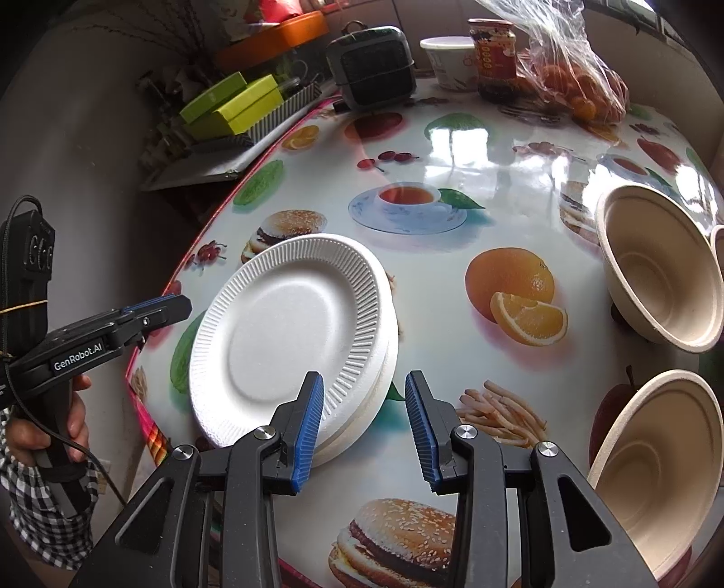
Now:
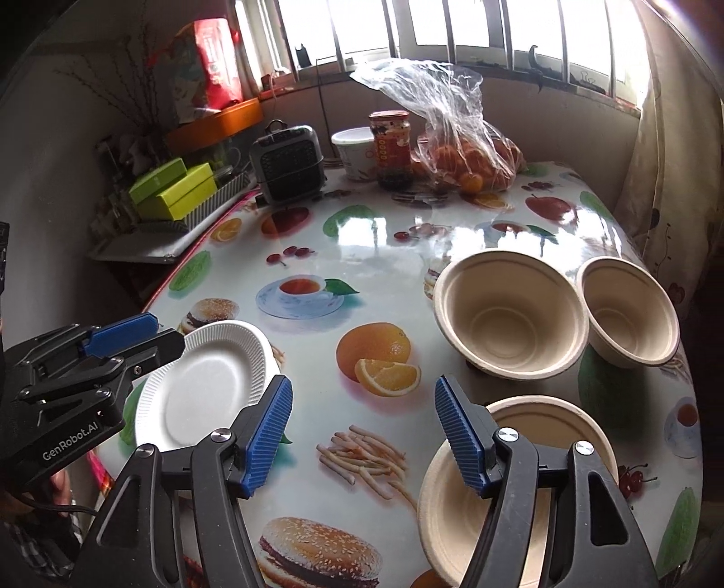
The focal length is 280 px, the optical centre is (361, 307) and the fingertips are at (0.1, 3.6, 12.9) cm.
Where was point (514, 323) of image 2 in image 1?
[653, 275]
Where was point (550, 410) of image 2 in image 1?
[694, 390]
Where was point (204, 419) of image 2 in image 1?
[283, 364]
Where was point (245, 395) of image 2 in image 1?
[347, 332]
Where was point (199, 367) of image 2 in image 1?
[275, 295]
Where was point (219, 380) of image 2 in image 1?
[305, 311]
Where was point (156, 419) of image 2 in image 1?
[217, 364]
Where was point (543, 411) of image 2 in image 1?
[689, 390]
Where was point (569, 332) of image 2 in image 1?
[706, 301]
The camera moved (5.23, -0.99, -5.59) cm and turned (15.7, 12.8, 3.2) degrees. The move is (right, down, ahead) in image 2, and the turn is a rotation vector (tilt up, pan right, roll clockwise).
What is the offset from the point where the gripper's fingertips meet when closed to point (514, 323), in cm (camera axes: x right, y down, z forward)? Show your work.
Match in image 1: (653, 275)
Lens distortion: too large to triangulate
Depth ≈ 23.0 cm
Right of the camera ≈ 14.1 cm
Down from the camera ≈ 1.4 cm
Offset = (right, down, depth) - fingertips = (14.1, 1.4, 23.0) - (0.1, 3.6, 12.9) = (14.0, -2.2, 10.1) cm
Between the fingers? no
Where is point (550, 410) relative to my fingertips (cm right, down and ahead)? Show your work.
Match in image 1: (694, 390)
Lens distortion: too large to triangulate
Depth ≈ 14.0 cm
Right of the camera ≈ 12.1 cm
Down from the camera ≈ 6.6 cm
Offset = (right, down, depth) - fingertips = (12.1, 6.6, 14.0) - (0.1, 3.6, 12.9) = (12.0, 3.0, 1.1) cm
Between the fingers? no
